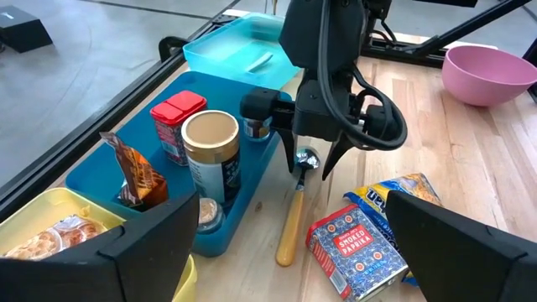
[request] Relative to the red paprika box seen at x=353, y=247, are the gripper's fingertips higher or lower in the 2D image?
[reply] higher
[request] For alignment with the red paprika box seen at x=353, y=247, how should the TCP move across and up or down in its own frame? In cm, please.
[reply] 7.1cm to the right, 12.3cm down
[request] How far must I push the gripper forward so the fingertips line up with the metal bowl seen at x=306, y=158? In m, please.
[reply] 0.282m
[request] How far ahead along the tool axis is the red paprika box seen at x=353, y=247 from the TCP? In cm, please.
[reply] 12.3cm
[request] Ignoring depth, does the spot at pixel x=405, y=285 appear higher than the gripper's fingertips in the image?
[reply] no
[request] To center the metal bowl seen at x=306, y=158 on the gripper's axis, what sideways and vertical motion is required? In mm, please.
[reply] 42mm to the right, 89mm down
